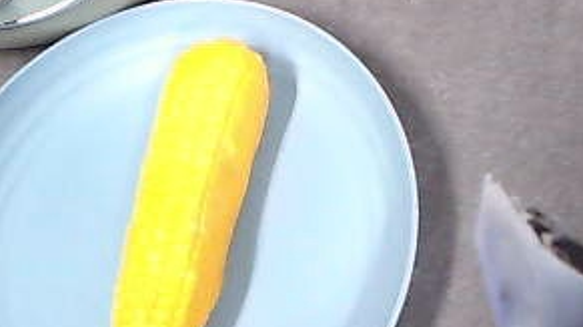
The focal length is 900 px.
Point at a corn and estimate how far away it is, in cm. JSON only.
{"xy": [209, 123], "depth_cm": 33.7}
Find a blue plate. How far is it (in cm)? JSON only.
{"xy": [31, 201], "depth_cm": 38.3}
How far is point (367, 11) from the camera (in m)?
0.385
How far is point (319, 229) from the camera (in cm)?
33.3
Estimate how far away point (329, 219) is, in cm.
33.4
